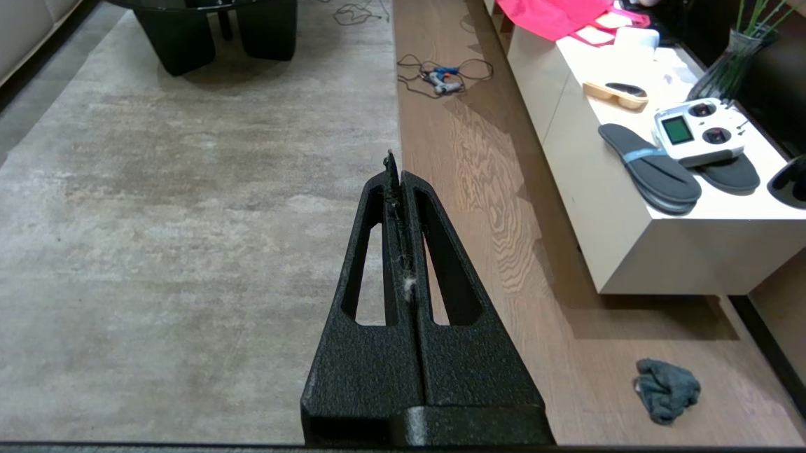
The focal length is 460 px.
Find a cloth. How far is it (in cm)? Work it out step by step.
Pixel: (666, 388)
Opposite edges: (641, 402), (686, 368)
Apparent size = sqrt((686 - 641)^2 + (402 - 368)^2) = 56 px
Actual size: about 12.6 cm
Depth = focal length * actual size / apparent size = 460 * 12.6 / 56 = 103.5 cm
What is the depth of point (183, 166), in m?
1.585
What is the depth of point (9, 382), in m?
1.088
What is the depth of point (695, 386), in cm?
101.4
